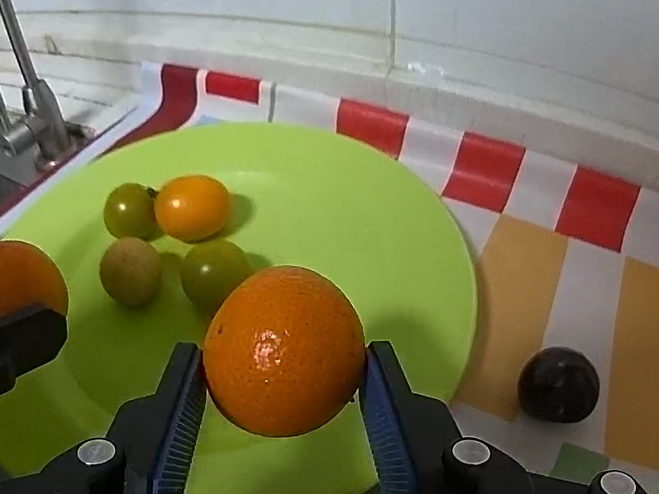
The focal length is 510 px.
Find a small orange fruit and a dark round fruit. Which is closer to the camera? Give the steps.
Small orange fruit: at (285, 345), depth: about 10.4 cm
Dark round fruit: at (556, 382), depth: about 14.6 cm
Compare the depths: 10.4 < 14.6
Answer: small orange fruit
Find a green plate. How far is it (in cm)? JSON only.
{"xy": [317, 200], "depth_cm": 24.3}
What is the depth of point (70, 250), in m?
0.233
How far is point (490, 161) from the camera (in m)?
0.248
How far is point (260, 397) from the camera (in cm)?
10.3
